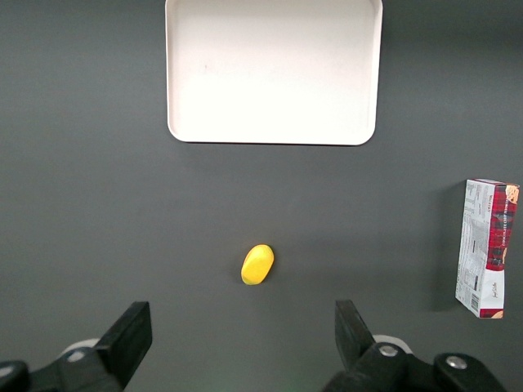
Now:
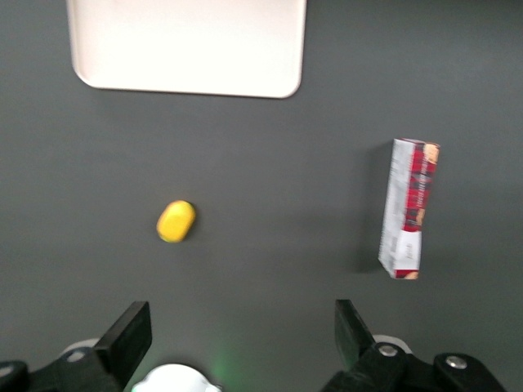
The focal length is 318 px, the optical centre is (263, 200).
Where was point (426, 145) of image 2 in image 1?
[507, 186]
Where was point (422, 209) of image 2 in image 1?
[505, 248]
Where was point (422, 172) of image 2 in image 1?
[505, 212]
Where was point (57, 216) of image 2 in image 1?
[141, 261]
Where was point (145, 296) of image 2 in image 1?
[221, 338]
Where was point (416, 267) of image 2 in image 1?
[502, 306]
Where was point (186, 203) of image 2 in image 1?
[267, 247]
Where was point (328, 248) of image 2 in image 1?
[403, 287]
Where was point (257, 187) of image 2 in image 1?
[333, 229]
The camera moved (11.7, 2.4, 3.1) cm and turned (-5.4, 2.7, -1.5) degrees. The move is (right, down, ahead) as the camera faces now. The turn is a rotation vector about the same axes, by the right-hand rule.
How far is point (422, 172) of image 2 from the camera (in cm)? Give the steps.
In image 1: (505, 212)
Lens distortion: small
Corrected for the turn = (505, 212) rotated by (5.4, -2.7, 1.5) degrees = (482, 188)
Parallax in x = 482 - 422 = 60 px
Pixels from centre = 482 - 263 = 219 px
Depth = (focal length × move right - pixels from centre × move ahead) / parallax = (318 × 11.7 - 219 × 3.1) / 60 = (3720.6 - 678.9) / 60 = 3041.7 / 60 = 50.7 cm
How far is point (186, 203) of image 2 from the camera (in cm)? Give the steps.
In image 1: (267, 247)
Lens distortion: small
Corrected for the turn = (267, 247) rotated by (5.4, -2.7, 1.5) degrees = (251, 217)
Parallax in x = 251 - 186 = 65 px
Pixels from centre = 251 - 263 = -12 px
Depth = (focal length × move right - pixels from centre × move ahead) / parallax = (318 × 11.7 - (-12) × 3.1) / 65 = (3720.6 - (-37.2)) / 65 = 3757.8 / 65 = 57.8 cm
